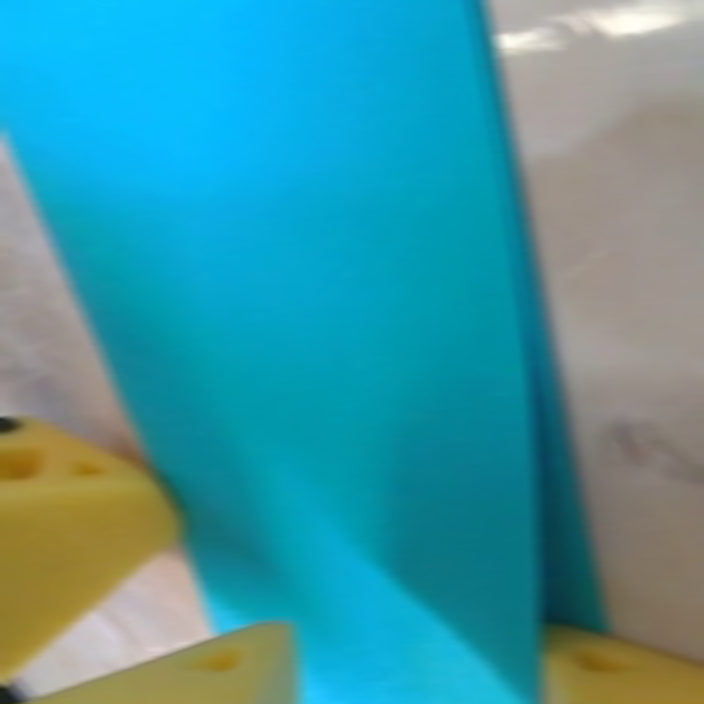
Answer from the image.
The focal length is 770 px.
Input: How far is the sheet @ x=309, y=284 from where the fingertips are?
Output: 1.9 inches.
